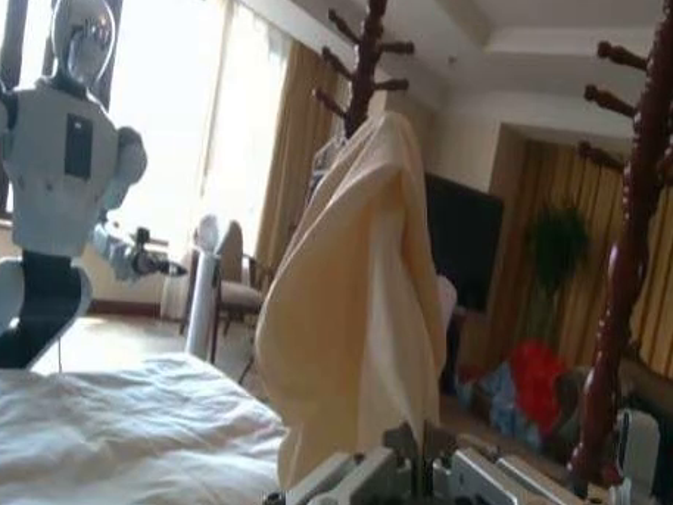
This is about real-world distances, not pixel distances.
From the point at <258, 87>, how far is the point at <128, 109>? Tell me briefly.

roughly 4.1 feet

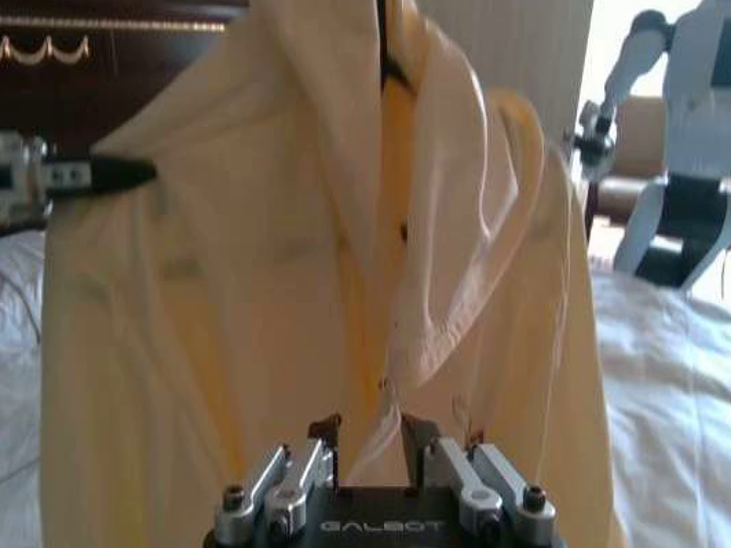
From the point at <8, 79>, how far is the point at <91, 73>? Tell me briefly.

roughly 0.8 feet

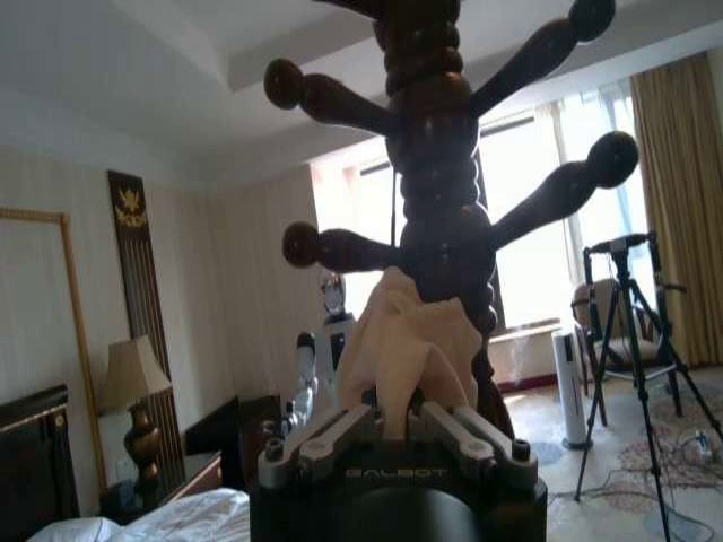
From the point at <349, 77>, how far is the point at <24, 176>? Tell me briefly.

roughly 7.0 feet

